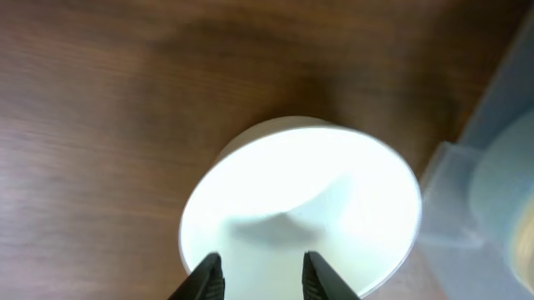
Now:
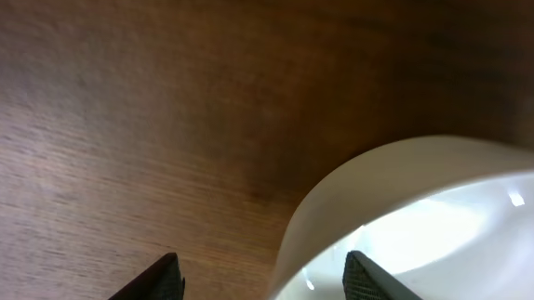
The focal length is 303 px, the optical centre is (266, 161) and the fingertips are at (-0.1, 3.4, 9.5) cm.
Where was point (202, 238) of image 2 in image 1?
[154, 198]
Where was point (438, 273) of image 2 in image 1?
[313, 207]
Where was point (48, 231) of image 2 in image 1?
[42, 205]
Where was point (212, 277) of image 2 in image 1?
[165, 226]
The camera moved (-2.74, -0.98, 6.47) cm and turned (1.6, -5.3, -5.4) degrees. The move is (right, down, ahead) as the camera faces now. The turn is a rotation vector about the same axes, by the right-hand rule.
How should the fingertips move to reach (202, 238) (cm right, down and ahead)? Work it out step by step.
In image 1: (154, 198)
Lens distortion: small
With the camera's turn undone = (154, 198) rotated by (-1.6, 5.3, 5.4) degrees = (181, 196)
Shift in y = 196 - 238 = -42 px
Pixels from centre = 196 - 161 = 35 px
Depth = (focal length * move down - pixels from centre * move ahead) / shift = (303 * (-0.98) - 35 * 6.47) / (-42) = (-296.94 - 226.45) / (-42) = -523.39 / (-42) = 12.5 cm
Right of the camera = (x - centre x) * depth / focal length = (202 - 266) * 12.5 / 303 = -2.6 cm
Down from the camera = (y - centre y) * depth / focal length = (238 - 161) * 12.5 / 303 = 3.2 cm
From the fingertips = (right, down, depth) - fingertips = (-2.6, 3.2, 12.5) - (-0.1, 3.4, 9.5) = (-2.5, -0.2, 3.0) cm
Between the fingers? no
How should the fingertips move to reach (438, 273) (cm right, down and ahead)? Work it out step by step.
In image 1: (313, 207)
Lens distortion: small
With the camera's turn undone = (313, 207) rotated by (-1.6, 5.3, 5.4) degrees = (337, 222)
Shift in x = 337 - 438 = -101 px
Pixels from centre = 337 - 266 = 71 px
Depth = (focal length * move right - pixels from centre * move ahead) / shift = (303 * (-2.74) - 71 * 6.47) / (-101) = (-830.22 - 459.37) / (-101) = -1289.59 / (-101) = 12.8 cm
Right of the camera ≈ 7.4 cm
Down from the camera ≈ 4.8 cm
From the fingertips = (right, down, depth) - fingertips = (7.4, 4.8, 12.8) - (-0.1, 3.4, 9.5) = (7.5, 1.4, 3.3) cm
Between the fingers? no
